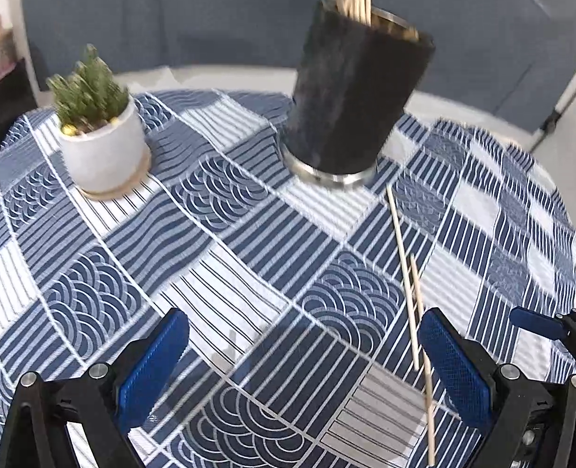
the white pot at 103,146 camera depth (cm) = 17.9
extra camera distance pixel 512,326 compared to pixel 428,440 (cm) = 7.1
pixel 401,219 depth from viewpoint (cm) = 28.2
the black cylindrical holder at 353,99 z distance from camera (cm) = 20.6
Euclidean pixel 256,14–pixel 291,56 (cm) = 9.2
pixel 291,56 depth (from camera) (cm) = 37.7
